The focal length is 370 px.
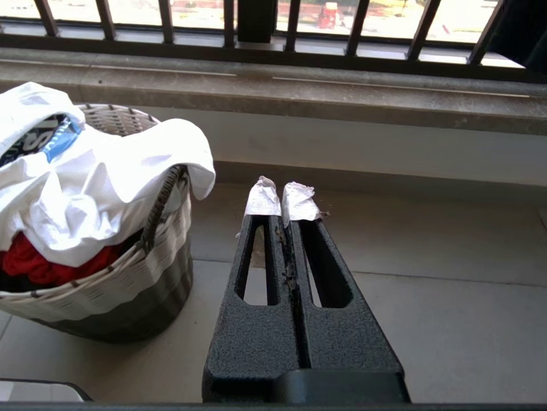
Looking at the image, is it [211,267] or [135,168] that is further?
[211,267]

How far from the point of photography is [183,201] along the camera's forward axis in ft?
1.618

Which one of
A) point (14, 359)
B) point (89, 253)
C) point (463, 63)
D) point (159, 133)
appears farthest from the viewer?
point (463, 63)

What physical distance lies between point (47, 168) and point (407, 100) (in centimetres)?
66.4

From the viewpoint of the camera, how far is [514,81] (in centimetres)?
80.0

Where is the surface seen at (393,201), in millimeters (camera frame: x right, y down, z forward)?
(300, -9, 957)

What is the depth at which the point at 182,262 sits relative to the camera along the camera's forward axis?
2.038ft

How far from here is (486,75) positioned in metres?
0.792

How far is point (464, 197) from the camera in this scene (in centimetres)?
96.8

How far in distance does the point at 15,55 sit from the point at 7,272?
1.930 ft

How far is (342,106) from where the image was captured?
2.493 ft

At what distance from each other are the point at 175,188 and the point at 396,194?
66.9cm

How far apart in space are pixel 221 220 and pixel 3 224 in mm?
511

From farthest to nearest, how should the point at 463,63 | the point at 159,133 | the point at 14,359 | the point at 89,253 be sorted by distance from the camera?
the point at 463,63
the point at 14,359
the point at 159,133
the point at 89,253

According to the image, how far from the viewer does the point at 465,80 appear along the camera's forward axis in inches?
31.65

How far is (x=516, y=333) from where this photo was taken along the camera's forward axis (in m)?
0.769

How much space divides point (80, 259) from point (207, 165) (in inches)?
7.36

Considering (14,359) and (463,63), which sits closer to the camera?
(14,359)

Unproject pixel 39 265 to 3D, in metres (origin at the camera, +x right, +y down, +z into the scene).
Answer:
(-0.272, 0.069, 0.414)

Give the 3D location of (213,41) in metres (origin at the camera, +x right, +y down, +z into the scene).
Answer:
(-0.126, -0.341, 0.768)

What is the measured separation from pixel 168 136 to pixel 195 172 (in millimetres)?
107

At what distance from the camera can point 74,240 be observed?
0.395 meters

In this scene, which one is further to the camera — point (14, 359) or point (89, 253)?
point (14, 359)
